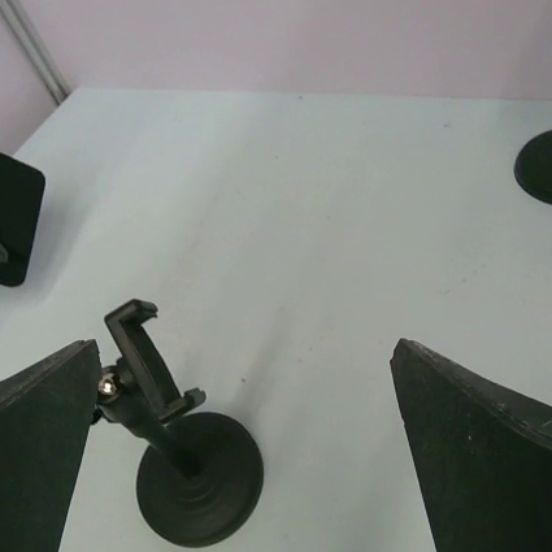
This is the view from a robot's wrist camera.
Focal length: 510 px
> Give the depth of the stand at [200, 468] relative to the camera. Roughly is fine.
approximately 17 inches
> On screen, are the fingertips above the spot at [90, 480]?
yes
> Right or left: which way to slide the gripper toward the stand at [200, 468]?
left
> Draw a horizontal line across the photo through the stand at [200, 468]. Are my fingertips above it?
yes
